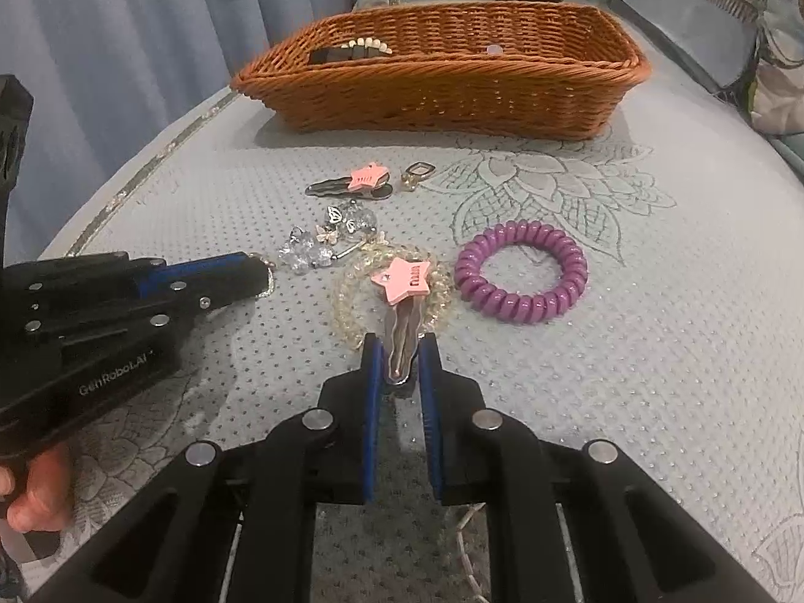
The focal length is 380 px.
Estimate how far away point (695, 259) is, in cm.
14.6
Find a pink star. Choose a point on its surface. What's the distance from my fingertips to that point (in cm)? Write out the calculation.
Where the fingertips would meet: at (404, 360), depth ≈ 12.9 cm
Pink star: at (402, 281), depth ≈ 14.6 cm
Ahead = object depth − fingertip depth = 14.6 − 12.9 = 1.7 cm
Right of the fingertips ≈ -0.1 cm
Down from the fingertips ≈ -2.7 cm
Straight-line distance = √(ahead² + right² + down²) = √(1.7² + (-0.1)² + (-2.7)²) = 3.2 cm
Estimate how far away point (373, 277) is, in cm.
16.2
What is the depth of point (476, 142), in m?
0.234
